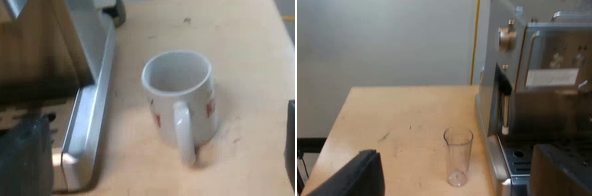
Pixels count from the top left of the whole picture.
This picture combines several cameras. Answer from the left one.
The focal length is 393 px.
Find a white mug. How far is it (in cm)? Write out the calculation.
Pixel: (181, 99)
Endpoints: (173, 51), (190, 166)
Size in pixels = √((190 - 173)² + (166 - 51)²) = 116 px
Physical size ≈ 13.8 cm
Depth = focal length × physical size / size in pixels = 393 × 13.8 / 116 = 46.8 cm
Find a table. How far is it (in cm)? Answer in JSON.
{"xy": [232, 28], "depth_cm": 66.7}
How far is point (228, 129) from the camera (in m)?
0.495
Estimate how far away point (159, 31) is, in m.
0.695
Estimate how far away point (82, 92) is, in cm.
51.3
